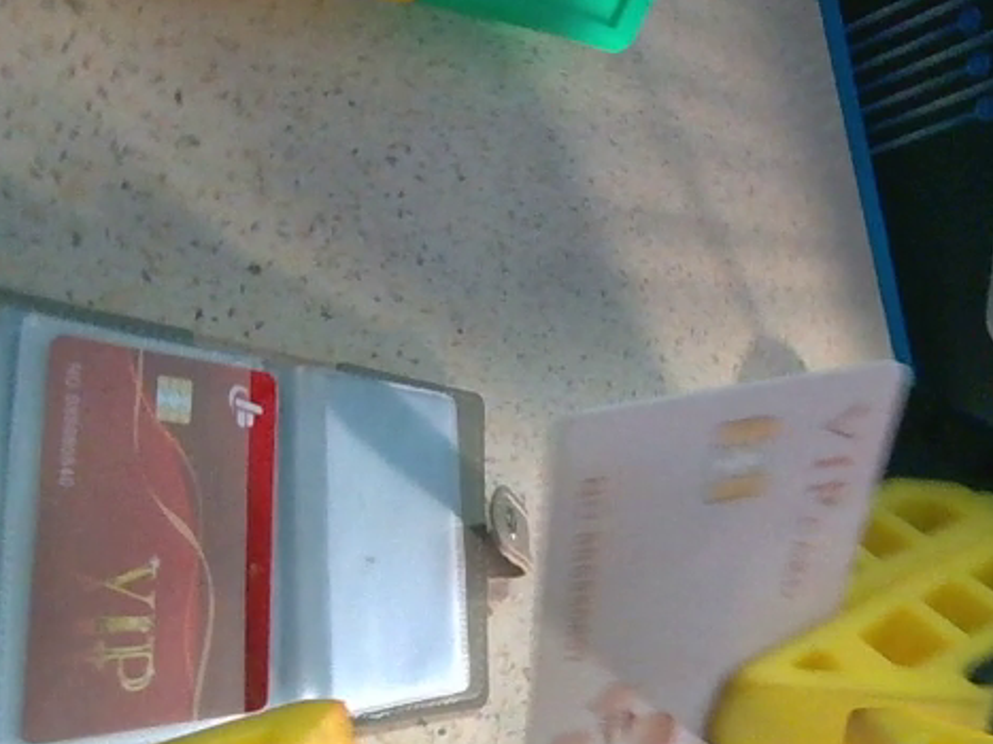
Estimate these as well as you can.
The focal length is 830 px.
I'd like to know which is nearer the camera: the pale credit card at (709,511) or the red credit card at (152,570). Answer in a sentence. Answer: In the comparison between the pale credit card at (709,511) and the red credit card at (152,570), the closer to the camera is the pale credit card.
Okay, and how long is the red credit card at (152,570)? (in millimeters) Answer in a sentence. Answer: End to end, the red credit card at (152,570) spans about 85 mm.
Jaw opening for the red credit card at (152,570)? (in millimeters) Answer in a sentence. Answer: The red credit card at (152,570) is approximately 52 mm in width.
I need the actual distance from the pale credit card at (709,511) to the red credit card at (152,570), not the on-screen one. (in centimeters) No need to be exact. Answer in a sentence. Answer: The actual distance between the pale credit card at (709,511) and the red credit card at (152,570) is close to 14 cm.
